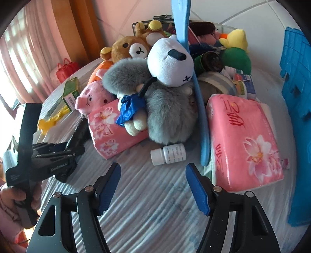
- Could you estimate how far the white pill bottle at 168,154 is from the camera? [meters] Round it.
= 0.18
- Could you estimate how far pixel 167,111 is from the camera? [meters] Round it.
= 0.14
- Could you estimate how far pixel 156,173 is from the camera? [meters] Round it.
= 0.18
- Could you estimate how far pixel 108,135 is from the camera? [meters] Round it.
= 0.18
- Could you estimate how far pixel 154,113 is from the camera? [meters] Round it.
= 0.14
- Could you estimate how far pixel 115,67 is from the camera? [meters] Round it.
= 0.14
